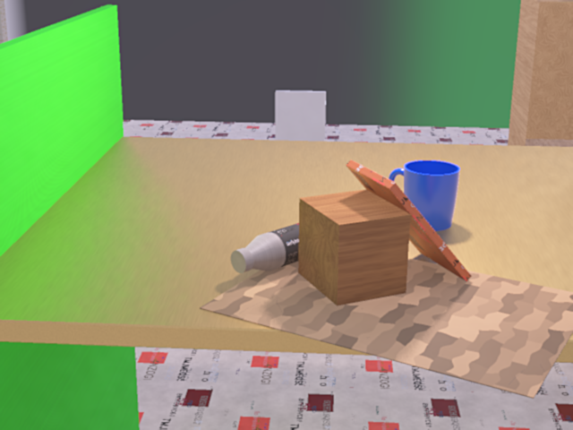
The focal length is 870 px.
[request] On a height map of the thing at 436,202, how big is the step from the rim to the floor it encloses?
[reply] 0.085m.
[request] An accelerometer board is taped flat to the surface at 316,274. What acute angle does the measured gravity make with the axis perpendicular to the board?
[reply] 90°.
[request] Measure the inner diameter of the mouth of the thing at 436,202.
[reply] 0.079m.
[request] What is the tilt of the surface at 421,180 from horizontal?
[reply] 89°.
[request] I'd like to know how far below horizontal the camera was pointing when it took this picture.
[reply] 19°.
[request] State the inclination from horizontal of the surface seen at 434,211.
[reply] 85°.
